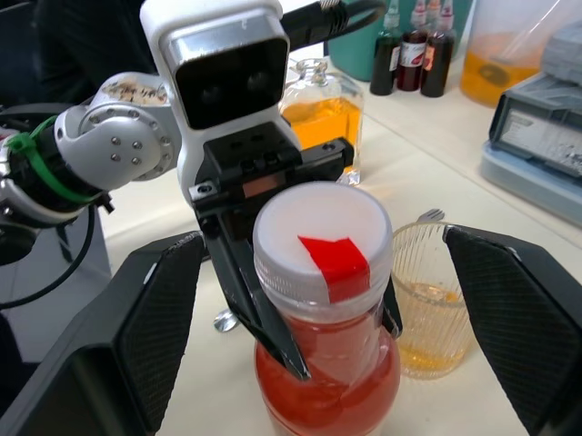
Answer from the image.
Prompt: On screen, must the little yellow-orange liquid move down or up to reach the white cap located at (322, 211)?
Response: down

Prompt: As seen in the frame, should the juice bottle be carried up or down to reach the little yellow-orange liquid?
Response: up

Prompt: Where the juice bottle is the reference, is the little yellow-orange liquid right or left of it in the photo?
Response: right

